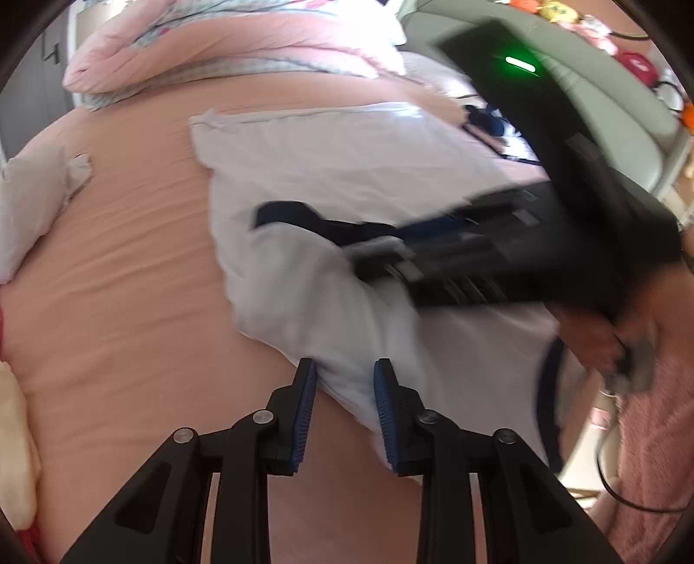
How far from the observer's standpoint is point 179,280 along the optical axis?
0.141m

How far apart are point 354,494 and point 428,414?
0.060 meters

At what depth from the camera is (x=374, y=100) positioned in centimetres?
41.0

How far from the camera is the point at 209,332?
5.03 inches

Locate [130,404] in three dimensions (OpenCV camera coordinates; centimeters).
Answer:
(-10.9, 5.5, 9.6)

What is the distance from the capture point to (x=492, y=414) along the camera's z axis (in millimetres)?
124

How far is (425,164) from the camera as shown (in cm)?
26.4

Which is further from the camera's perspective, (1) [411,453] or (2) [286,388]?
(2) [286,388]

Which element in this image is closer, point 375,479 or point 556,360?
point 375,479

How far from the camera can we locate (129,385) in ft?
0.333

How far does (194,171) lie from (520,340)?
1.003 feet

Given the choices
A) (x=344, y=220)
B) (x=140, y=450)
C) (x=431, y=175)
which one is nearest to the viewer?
(x=140, y=450)

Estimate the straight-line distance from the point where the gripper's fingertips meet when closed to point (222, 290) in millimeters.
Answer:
80

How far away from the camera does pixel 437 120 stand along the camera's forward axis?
1.334ft

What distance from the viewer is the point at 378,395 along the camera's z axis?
96 millimetres

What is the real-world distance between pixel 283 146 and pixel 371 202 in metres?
0.123

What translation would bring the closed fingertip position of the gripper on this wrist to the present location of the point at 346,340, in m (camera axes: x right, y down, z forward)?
(0.002, -0.015, -0.010)

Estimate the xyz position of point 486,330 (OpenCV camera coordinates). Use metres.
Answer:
(0.092, 0.021, 0.152)

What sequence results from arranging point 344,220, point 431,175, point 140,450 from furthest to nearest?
point 431,175
point 344,220
point 140,450

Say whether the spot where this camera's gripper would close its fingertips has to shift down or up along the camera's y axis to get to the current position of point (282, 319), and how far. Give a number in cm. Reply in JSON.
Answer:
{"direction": "up", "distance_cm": 2.4}

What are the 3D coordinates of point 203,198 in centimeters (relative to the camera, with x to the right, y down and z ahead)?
(-11.3, -7.9, 18.3)

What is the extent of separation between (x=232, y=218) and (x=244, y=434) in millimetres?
146

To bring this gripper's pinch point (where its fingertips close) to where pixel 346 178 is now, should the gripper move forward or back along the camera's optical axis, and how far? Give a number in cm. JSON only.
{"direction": "forward", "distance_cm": 8.7}

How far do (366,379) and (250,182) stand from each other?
17.6 cm

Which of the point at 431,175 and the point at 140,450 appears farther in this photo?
the point at 431,175

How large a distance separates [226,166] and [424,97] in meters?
0.590

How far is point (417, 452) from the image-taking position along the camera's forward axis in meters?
0.064
